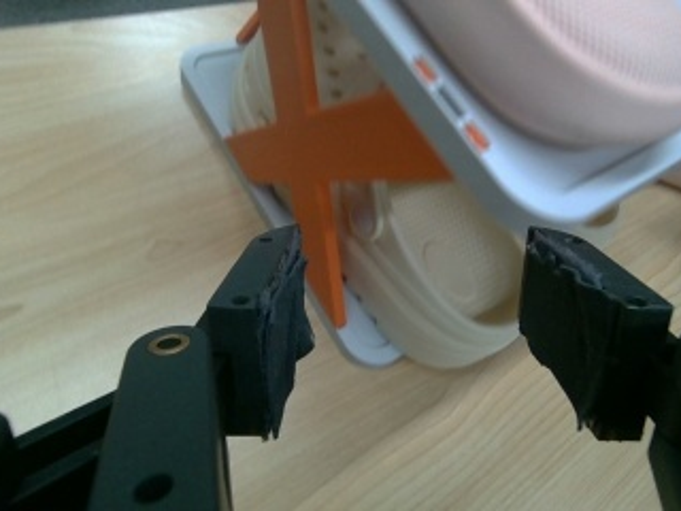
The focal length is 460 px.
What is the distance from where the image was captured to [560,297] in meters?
0.087

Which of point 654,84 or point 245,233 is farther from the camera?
point 245,233

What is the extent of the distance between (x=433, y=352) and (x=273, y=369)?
7.03 inches

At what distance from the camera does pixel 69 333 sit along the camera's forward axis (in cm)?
24.1

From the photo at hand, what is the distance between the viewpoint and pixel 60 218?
0.877 feet

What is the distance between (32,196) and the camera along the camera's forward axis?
0.269 meters

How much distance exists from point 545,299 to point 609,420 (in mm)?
26

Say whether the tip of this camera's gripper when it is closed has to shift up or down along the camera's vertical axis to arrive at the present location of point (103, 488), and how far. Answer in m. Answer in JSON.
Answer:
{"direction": "down", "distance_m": 0.018}

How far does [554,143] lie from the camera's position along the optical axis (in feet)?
0.452

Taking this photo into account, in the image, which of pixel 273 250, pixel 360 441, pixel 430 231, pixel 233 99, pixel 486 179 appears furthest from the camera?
pixel 233 99

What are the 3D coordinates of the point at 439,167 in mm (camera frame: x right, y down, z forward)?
(32, -28, 144)

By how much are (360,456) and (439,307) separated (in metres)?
0.092

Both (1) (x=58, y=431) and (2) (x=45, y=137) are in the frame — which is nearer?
(1) (x=58, y=431)

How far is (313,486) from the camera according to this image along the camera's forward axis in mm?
234

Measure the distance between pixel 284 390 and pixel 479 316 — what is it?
18.4 centimetres

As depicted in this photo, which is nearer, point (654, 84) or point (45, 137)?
point (654, 84)

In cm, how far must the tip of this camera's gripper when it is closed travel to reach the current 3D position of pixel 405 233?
15.6

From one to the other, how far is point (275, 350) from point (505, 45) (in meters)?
0.105

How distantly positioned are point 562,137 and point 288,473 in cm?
20.0

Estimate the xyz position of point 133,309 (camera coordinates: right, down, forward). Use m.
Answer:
(-0.111, 0.029, 0.254)

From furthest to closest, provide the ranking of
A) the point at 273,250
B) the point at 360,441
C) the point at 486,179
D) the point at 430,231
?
the point at 430,231, the point at 360,441, the point at 486,179, the point at 273,250

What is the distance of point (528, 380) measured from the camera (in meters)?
0.292

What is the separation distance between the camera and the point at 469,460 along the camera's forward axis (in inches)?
10.17

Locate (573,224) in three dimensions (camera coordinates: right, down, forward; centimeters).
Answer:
(6.4, -0.8, 12.2)

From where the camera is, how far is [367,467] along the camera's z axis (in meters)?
0.244

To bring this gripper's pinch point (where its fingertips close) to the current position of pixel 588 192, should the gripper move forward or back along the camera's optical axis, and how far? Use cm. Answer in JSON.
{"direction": "forward", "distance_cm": 2.0}

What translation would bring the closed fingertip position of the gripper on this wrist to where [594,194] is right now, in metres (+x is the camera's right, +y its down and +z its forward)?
(0.058, -0.024, 0.020)
